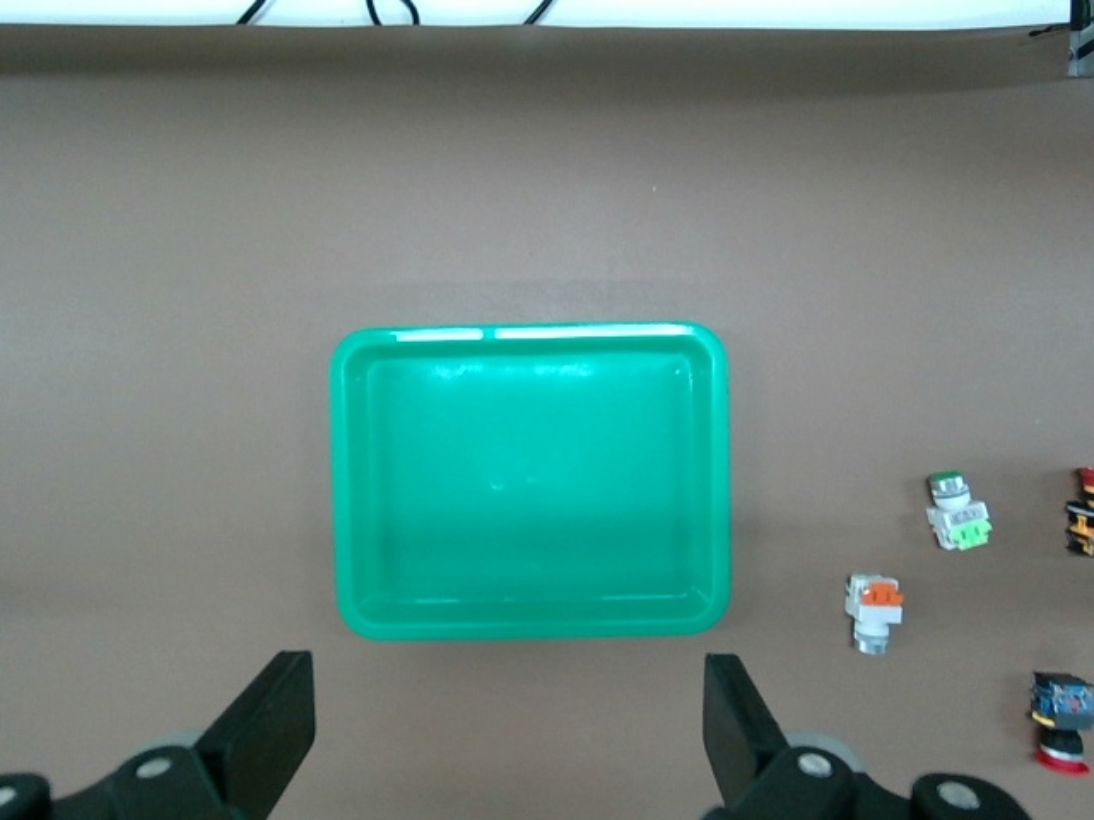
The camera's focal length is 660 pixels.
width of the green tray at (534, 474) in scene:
13.0 inches
